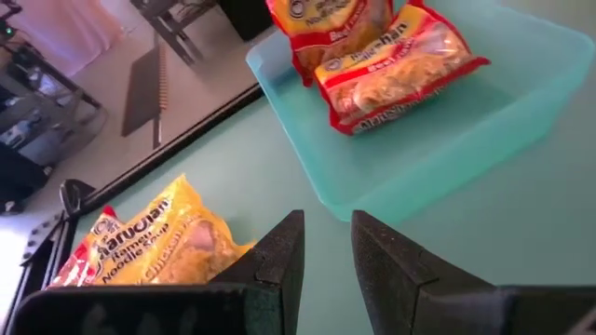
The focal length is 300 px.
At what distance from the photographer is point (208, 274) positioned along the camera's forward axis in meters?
0.249

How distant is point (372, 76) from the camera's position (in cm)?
27.1

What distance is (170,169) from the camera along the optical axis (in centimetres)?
40.3

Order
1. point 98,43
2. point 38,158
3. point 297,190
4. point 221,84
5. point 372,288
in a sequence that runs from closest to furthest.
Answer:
point 372,288 → point 297,190 → point 221,84 → point 38,158 → point 98,43

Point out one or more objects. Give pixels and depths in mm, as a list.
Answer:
- yellow packet (159, 246): 261 mm
- teal bin (438, 154): 181 mm

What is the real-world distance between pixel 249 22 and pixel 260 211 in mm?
2505

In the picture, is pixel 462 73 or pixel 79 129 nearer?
pixel 462 73

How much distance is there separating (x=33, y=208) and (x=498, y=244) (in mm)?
3359

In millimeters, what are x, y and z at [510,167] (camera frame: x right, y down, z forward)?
(150, -2, 214)

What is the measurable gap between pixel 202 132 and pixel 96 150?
9.084ft

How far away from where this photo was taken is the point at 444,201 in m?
0.222

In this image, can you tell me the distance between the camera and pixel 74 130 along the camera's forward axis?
3.066m

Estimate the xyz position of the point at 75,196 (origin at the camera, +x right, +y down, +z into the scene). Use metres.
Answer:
(-0.320, 0.037, 0.425)

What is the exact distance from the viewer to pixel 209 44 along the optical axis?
9.234 ft

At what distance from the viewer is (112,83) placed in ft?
11.230

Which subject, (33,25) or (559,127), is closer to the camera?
(559,127)

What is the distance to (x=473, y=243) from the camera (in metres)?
0.198

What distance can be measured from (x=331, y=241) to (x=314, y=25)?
0.230 m
